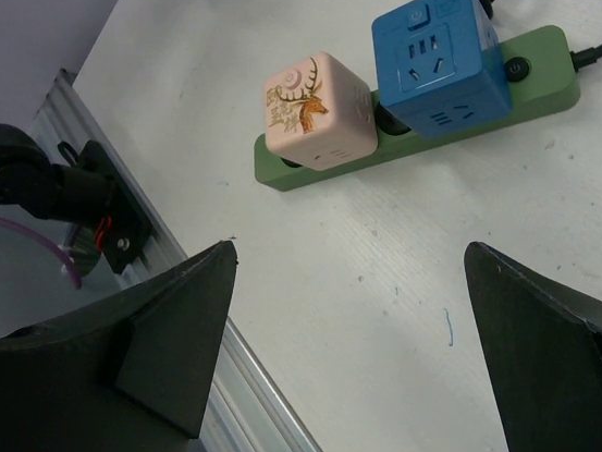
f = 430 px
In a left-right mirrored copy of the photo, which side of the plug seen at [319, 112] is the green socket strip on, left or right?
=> left
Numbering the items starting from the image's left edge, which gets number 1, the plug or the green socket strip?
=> the plug
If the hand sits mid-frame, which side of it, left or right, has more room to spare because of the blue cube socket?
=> left
